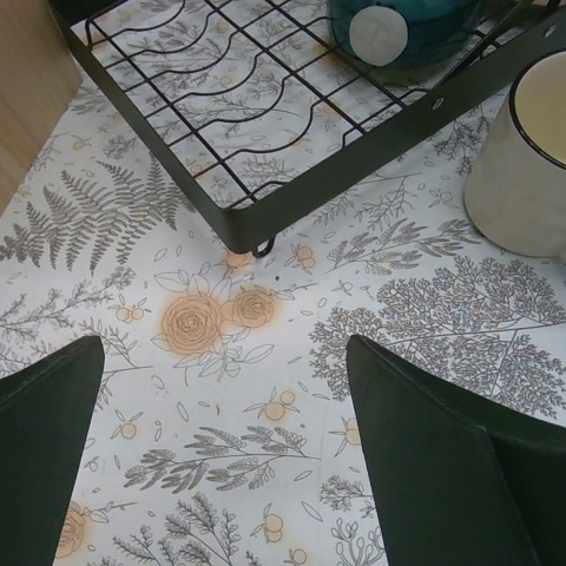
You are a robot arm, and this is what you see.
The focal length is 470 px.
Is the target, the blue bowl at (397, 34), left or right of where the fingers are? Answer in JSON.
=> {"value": "right"}
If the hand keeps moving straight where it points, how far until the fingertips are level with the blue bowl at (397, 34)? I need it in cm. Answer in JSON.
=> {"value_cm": 25.0}
